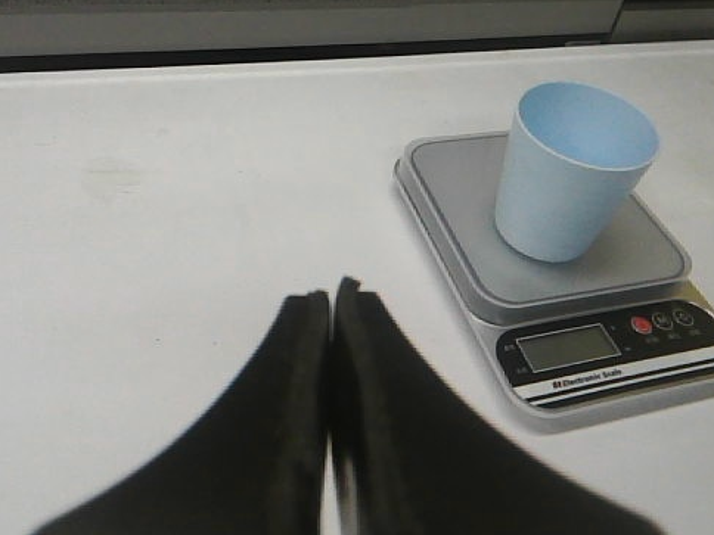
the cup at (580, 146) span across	0.065 meters
